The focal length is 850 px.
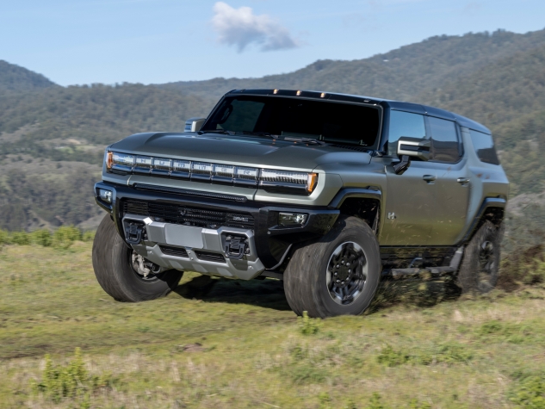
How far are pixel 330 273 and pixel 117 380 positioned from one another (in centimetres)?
248

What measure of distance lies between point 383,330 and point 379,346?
2.39 feet

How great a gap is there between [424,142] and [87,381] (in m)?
4.49

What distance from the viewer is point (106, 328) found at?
7247mm

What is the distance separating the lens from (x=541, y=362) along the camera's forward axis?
6.15 m

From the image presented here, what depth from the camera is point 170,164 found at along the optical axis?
736 cm

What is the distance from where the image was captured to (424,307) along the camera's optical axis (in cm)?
865

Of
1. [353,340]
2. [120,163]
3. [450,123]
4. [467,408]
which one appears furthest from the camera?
[450,123]

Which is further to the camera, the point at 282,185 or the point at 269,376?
the point at 282,185

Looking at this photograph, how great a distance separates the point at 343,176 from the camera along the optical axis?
7163mm

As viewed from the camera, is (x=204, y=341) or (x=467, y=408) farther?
(x=204, y=341)

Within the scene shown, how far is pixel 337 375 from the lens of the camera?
572 cm

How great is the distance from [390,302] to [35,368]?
4.19m

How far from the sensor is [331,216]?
23.1 ft

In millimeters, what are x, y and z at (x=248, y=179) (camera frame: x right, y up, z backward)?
(-199, 206, -6976)

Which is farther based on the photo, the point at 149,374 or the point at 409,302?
the point at 409,302

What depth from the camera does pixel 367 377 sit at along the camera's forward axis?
5720mm

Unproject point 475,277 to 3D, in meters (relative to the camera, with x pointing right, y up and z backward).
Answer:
(2.33, -0.84, -9.77)

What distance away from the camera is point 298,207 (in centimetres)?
690

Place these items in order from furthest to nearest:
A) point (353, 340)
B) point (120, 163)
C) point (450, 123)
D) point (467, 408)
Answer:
point (450, 123), point (120, 163), point (353, 340), point (467, 408)

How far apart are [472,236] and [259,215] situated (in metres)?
3.83

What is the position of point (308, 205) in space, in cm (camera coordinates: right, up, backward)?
(29, -1, -689)

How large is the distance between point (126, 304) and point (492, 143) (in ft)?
16.3
